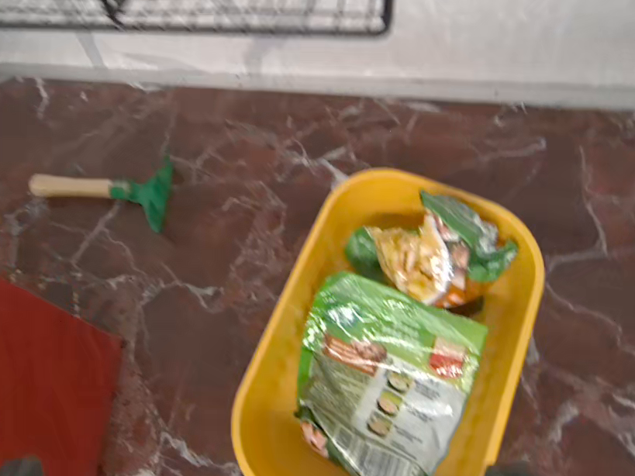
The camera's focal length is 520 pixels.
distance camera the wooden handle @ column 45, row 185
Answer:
54.1 centimetres.
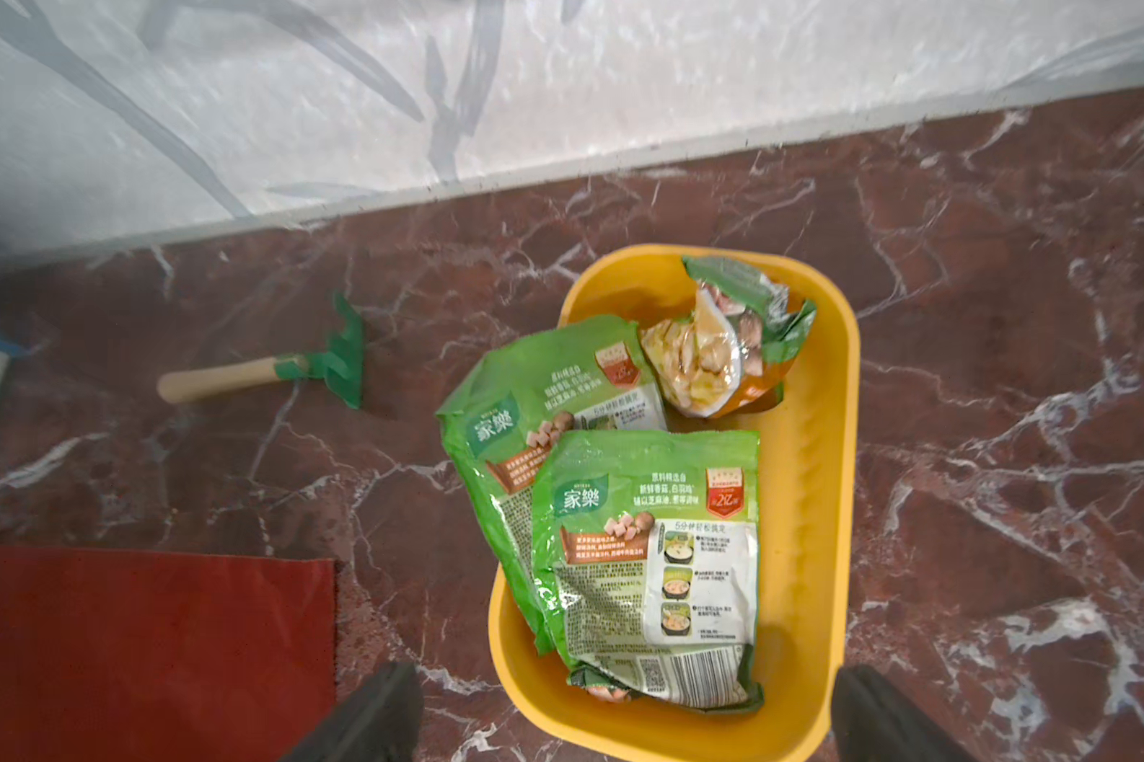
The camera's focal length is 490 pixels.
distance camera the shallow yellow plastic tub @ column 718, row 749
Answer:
22.2 centimetres.
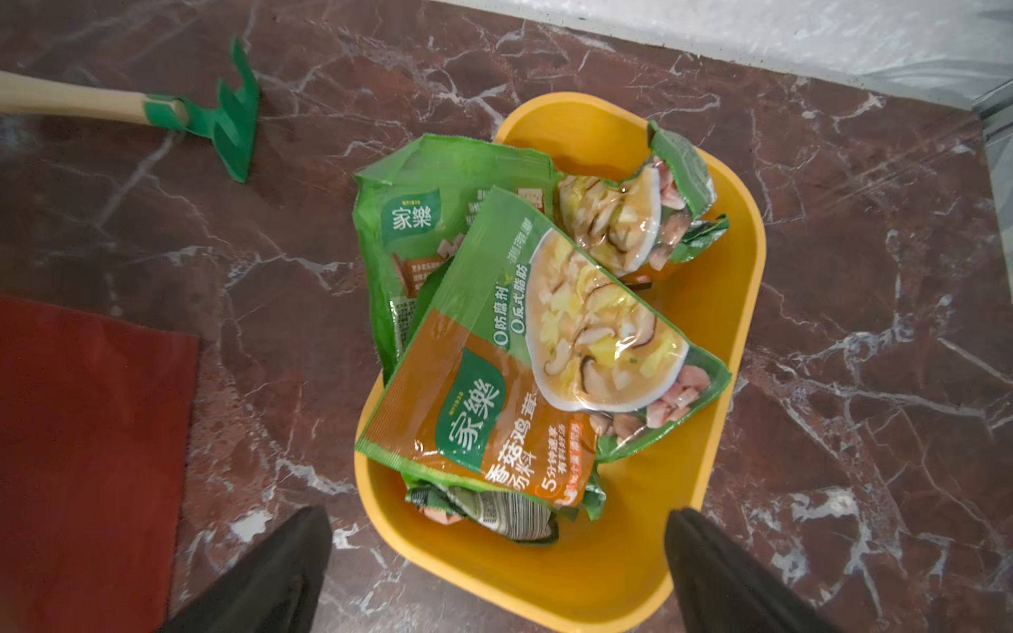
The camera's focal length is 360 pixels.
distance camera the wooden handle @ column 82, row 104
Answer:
22.0 centimetres.
